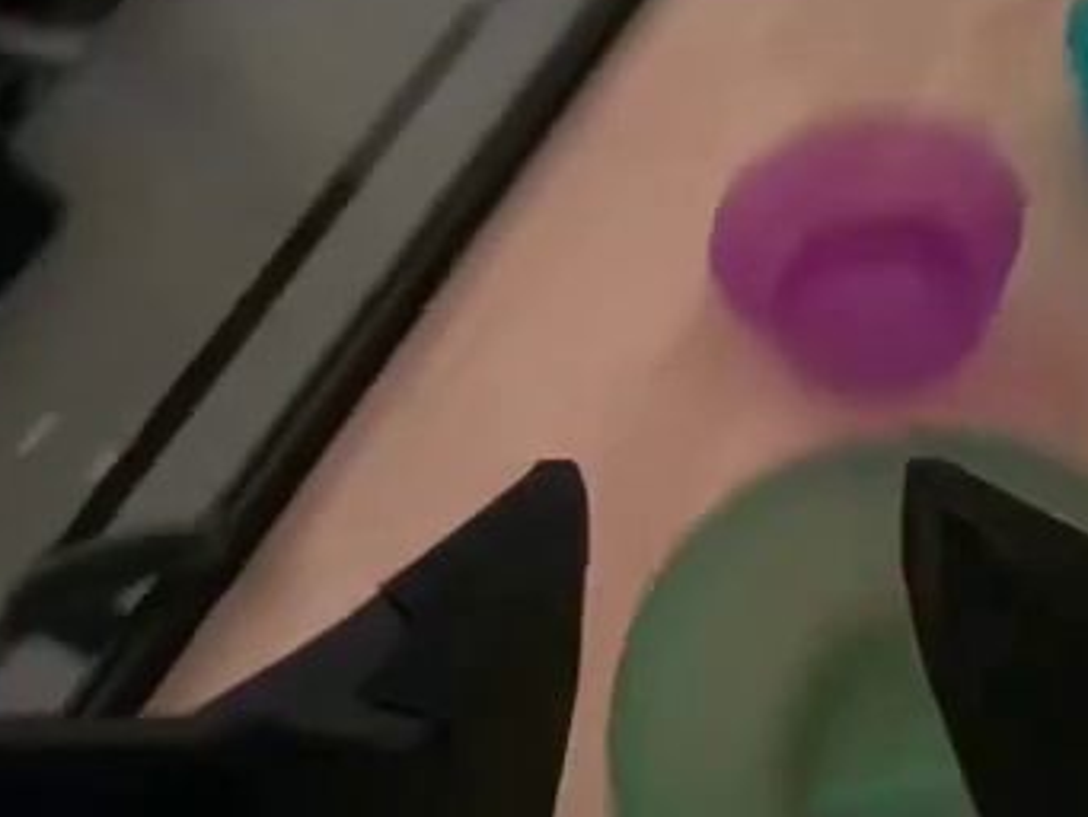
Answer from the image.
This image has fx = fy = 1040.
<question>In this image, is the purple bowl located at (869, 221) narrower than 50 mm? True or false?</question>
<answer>False</answer>
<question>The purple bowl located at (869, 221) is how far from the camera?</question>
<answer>Approximately 445 mm</answer>
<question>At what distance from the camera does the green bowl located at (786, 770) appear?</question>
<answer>Approximately 306 mm</answer>
